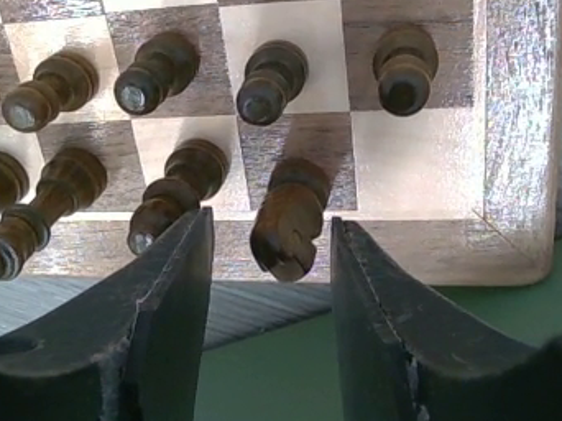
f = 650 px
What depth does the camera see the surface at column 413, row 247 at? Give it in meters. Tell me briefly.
Relative to the camera, the surface at column 413, row 247 sits at a depth of 0.182m.
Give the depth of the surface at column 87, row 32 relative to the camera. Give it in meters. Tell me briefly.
From where the picture was taken, the surface at column 87, row 32 is about 0.166m away.
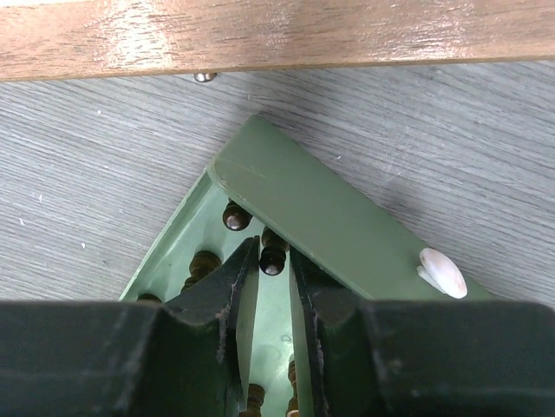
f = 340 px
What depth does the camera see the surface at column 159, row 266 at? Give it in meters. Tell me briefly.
Relative to the camera, the surface at column 159, row 266 sits at a depth of 0.184m.
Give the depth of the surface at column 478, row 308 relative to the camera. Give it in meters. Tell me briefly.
From where the picture was taken, the surface at column 478, row 308 is about 0.034m away.
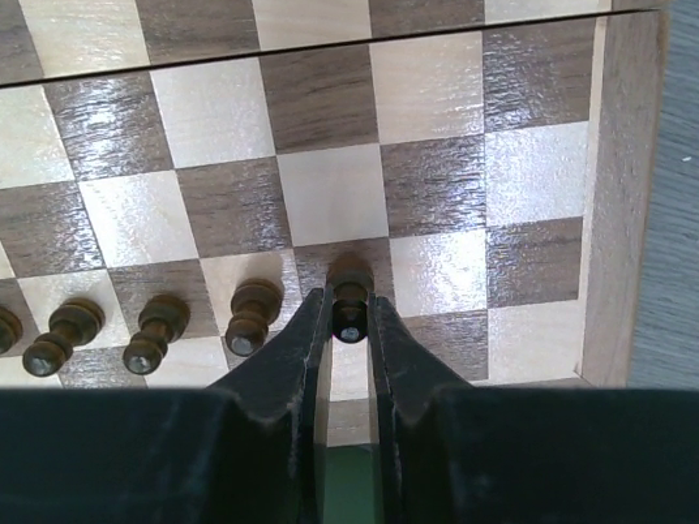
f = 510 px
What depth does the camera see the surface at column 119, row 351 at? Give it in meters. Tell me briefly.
Relative to the camera, the surface at column 119, row 351 sits at a depth of 0.179m.
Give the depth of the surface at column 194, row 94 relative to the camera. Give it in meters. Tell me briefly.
From where the picture was taken, the surface at column 194, row 94 is about 0.142m away.
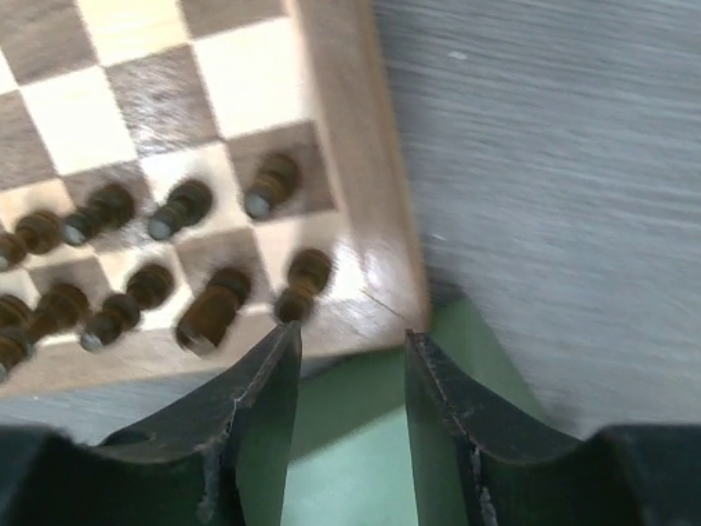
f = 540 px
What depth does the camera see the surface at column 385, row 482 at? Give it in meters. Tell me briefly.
Relative to the camera, the surface at column 385, row 482 sits at a depth of 0.257m.
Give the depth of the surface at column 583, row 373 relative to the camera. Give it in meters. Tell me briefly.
From where the picture was taken, the surface at column 583, row 373 is about 0.220m away.
